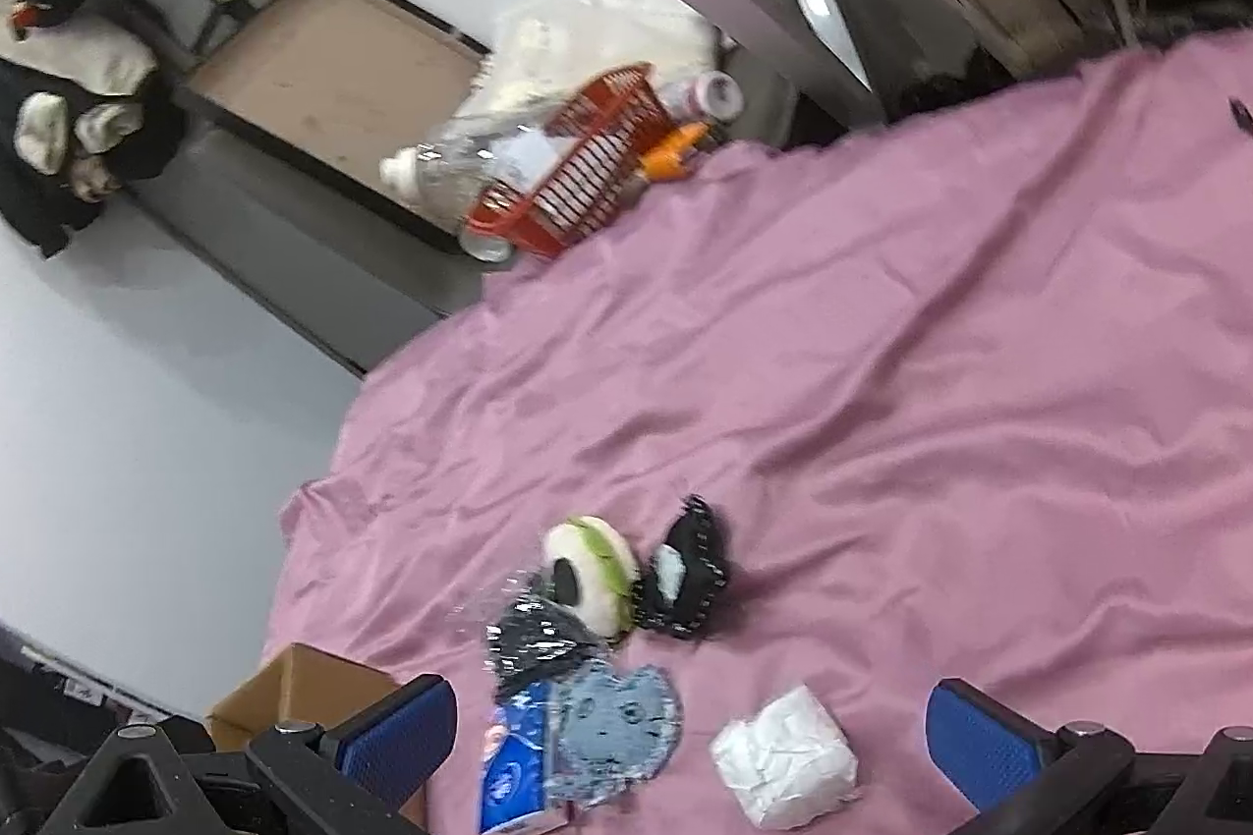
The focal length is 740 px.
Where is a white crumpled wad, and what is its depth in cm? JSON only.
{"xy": [784, 756], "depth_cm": 23.1}
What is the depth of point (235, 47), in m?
0.636
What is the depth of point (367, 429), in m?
0.665
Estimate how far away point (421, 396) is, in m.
0.591
